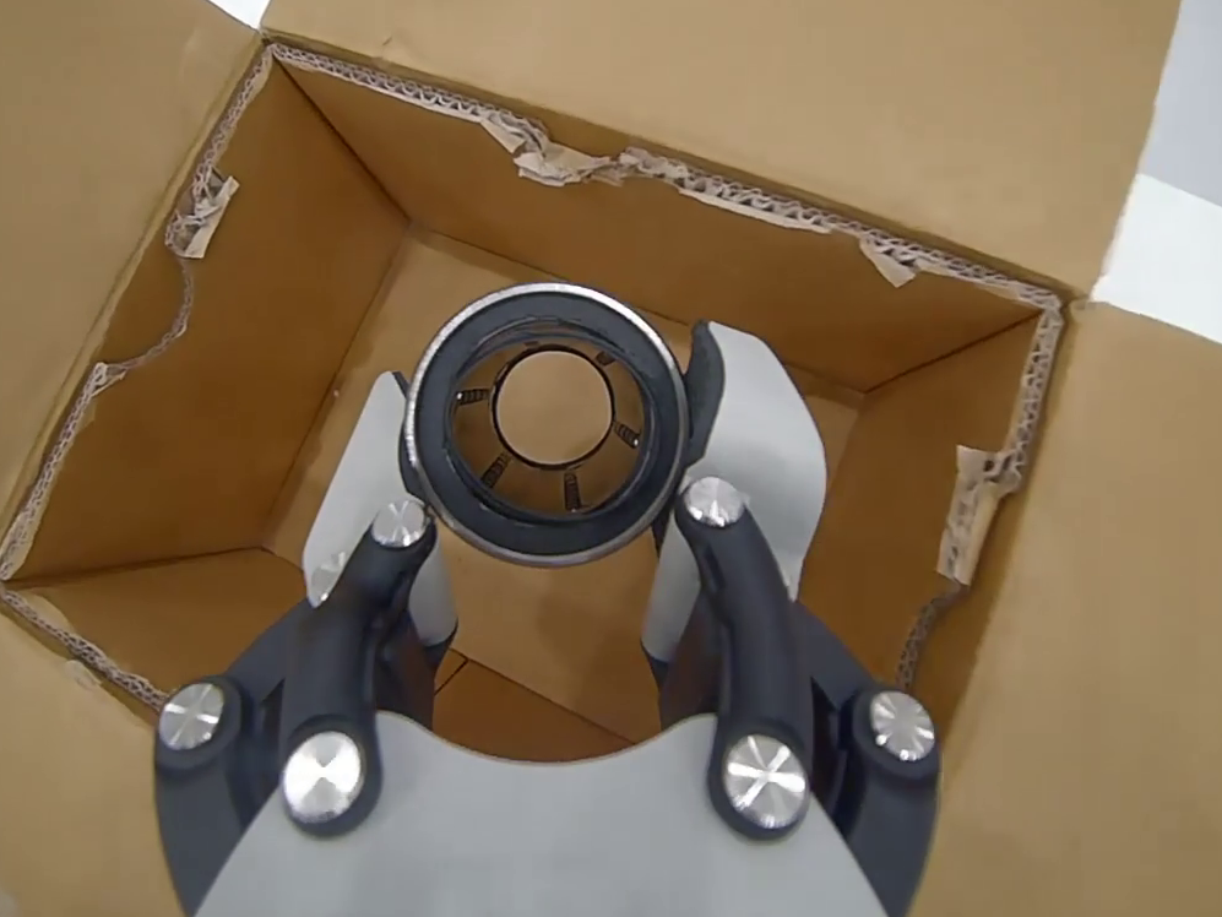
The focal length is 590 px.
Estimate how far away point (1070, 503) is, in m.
0.161
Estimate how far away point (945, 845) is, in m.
0.148
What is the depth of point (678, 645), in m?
0.086
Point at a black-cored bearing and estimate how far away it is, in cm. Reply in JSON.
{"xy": [576, 509], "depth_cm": 10.0}
